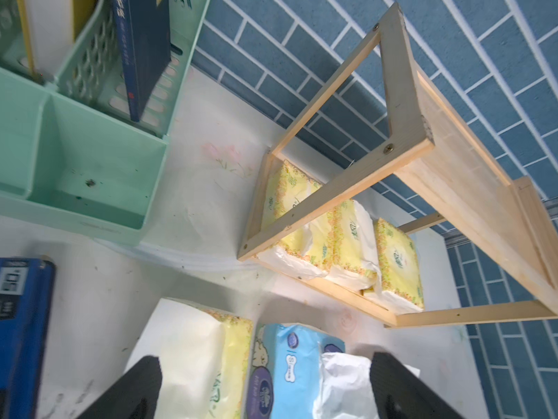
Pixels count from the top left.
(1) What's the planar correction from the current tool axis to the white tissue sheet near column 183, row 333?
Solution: Aligning the claw with the white tissue sheet near column 183, row 333 in the gripper's frame takes 67 mm to the left and 74 mm down.
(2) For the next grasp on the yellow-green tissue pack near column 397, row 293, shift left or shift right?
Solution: The yellow-green tissue pack near column 397, row 293? right.
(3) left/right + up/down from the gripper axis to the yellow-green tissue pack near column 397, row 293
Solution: In the end effector's frame, pointing the fingers straight at the yellow-green tissue pack near column 397, row 293 calls for a shift of 193 mm to the right and 150 mm down.
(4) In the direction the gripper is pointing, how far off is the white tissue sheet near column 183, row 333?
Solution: 72 mm in the pointing direction.
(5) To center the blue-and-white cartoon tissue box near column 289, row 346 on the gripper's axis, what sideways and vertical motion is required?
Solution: Shift 26 mm to the right and 130 mm down.
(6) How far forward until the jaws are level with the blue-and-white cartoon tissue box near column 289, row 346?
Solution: Roughly 103 mm.
